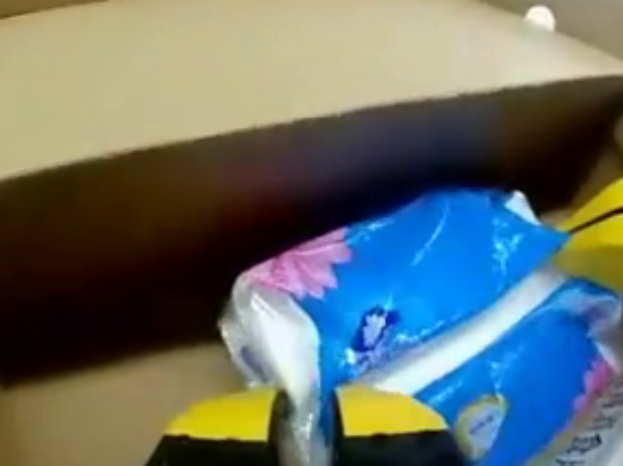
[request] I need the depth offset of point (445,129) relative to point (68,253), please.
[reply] Looks like 1.1 inches.
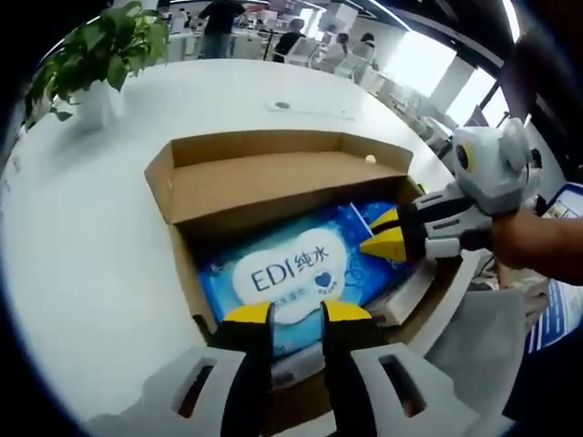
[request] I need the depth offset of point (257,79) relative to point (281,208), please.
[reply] Looks like 14.1 inches.
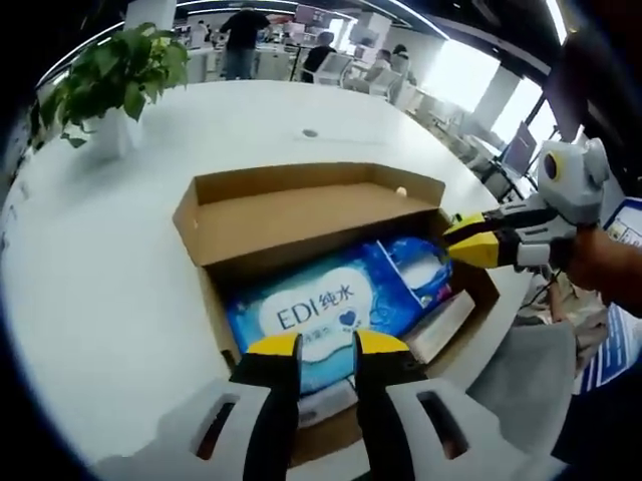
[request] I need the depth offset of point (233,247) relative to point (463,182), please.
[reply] Looks like -17.6 inches.
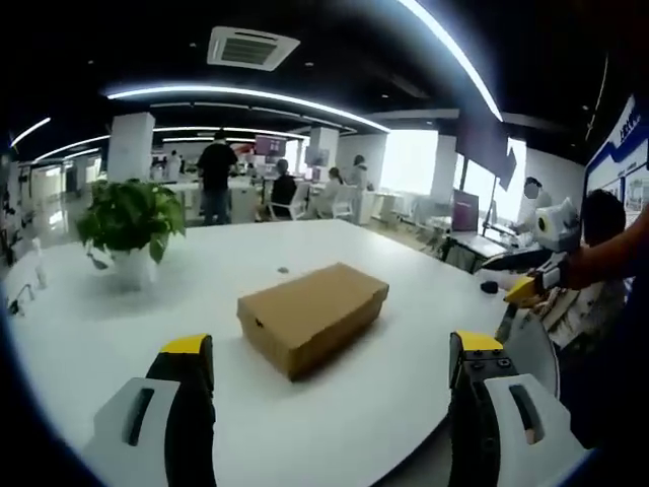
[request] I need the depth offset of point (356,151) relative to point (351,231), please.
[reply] Looks like 199.7 inches.
